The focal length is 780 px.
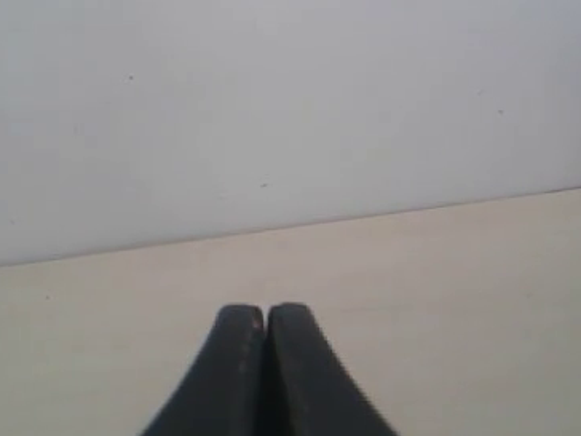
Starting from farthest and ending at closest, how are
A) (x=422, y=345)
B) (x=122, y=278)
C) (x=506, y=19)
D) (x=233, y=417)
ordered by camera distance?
(x=122, y=278) → (x=506, y=19) → (x=422, y=345) → (x=233, y=417)

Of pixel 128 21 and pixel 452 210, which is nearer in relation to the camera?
pixel 128 21

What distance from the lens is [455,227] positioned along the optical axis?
26.20 inches

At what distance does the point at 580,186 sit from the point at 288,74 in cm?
27.1

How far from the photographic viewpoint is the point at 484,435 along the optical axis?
467 mm

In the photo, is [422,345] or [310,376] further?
[422,345]

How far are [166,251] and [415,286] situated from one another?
0.776ft

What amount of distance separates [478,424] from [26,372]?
12.89 inches

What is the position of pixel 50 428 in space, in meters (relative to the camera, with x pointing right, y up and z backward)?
(-0.160, -0.139, -0.535)

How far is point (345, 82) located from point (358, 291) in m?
0.170

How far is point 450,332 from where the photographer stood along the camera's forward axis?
54.9 centimetres

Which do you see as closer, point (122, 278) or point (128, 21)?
point (128, 21)

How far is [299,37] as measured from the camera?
621mm

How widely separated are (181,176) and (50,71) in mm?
144

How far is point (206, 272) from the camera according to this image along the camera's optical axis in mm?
672

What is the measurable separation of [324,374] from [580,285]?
517 mm

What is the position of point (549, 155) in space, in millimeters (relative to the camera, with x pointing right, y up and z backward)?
(219, 53, -675)

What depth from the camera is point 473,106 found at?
65.2 cm

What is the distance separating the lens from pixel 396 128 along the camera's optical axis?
664 millimetres

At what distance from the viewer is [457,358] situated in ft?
1.726

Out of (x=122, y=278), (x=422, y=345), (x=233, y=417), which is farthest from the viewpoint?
(x=122, y=278)

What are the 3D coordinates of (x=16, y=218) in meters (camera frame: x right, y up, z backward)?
(-0.252, 0.000, -0.721)

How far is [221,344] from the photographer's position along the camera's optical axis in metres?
0.103
